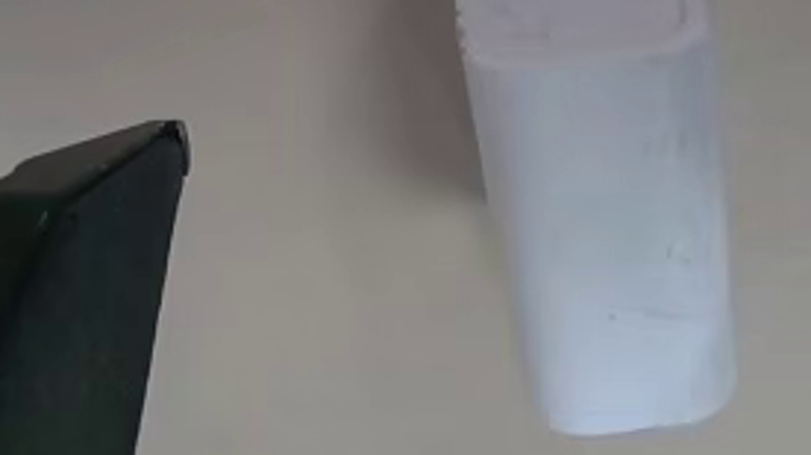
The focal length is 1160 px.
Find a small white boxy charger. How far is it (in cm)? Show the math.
Pixel: (595, 148)
Edge pixels: (484, 179), (722, 141)
Apparent size = √((722 - 484)² + (179 - 141)²) = 241 px
Real size ≈ 2.1 cm
Depth = focal length · real size / apparent size = 1160 · 2.1 / 241 = 10.1 cm
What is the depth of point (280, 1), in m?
0.125
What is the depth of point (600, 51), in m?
0.097
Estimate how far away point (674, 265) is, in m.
0.106
